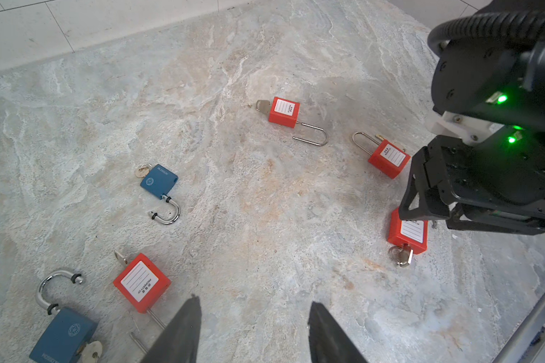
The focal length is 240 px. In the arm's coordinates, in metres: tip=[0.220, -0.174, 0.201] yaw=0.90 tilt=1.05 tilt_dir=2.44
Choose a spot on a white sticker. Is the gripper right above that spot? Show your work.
White sticker: at (139, 280)
Going straight down, the gripper lands at: (239, 330)
Gap right in the picture ≈ -0.109 m
Gap up in the picture ≈ 0.042 m
Picture right, in the arm's axes = (cos(yaw), sin(yaw)) = (cos(0.90), sin(0.90)) = (0.622, 0.783)
Picture up, in the arm's axes = (-sin(yaw), cos(yaw)) = (-0.783, 0.622)
Move = gap right × picture right + gap up × picture up = -0.109 × (0.622, 0.783) + 0.042 × (-0.783, 0.622) = (-0.101, -0.059) m
Goal = tip + move = (0.220, -0.174) + (-0.101, -0.059) = (0.119, -0.233) m
Distance to move = √((-0.101)² + (-0.059)²) = 0.117 m
Lined up (within 0.02 m)? 0.117 ≥ 0.02, so no
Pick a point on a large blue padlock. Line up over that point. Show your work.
Large blue padlock: at (56, 353)
Going straight down, the gripper lands at: (239, 330)
Gap right in the picture ≈ -0.176 m
Gap up in the picture ≈ -0.018 m
Picture right, in the arm's axes = (cos(yaw), sin(yaw)) = (cos(0.90), sin(0.90)) = (0.622, 0.783)
Picture up, in the arm's axes = (-sin(yaw), cos(yaw)) = (-0.783, 0.622)
Move = gap right × picture right + gap up × picture up = -0.176 × (0.622, 0.783) + (-0.018) × (-0.783, 0.622) = (-0.095, -0.149) m
Goal = tip + move = (0.220, -0.174) + (-0.095, -0.149) = (0.125, -0.323) m
Distance to move = √((-0.095)² + (-0.149)²) = 0.177 m
Lined up before the move (within 0.02 m)? 0.177 ≥ 0.02, so no
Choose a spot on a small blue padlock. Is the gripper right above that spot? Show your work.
Small blue padlock: at (158, 180)
Going straight down, the gripper lands at: (239, 330)
Gap right in the picture ≈ -0.114 m
Gap up in the picture ≈ 0.162 m
Picture right, in the arm's axes = (cos(yaw), sin(yaw)) = (cos(0.90), sin(0.90)) = (0.622, 0.783)
Picture up, in the arm's axes = (-sin(yaw), cos(yaw)) = (-0.783, 0.622)
Move = gap right × picture right + gap up × picture up = -0.114 × (0.622, 0.783) + 0.162 × (-0.783, 0.622) = (-0.198, 0.012) m
Goal = tip + move = (0.220, -0.174) + (-0.198, 0.012) = (0.022, -0.162) m
Distance to move = √((-0.198)² + 0.012²) = 0.198 m
Lined up (within 0.02 m)? 0.198 ≥ 0.02, so no
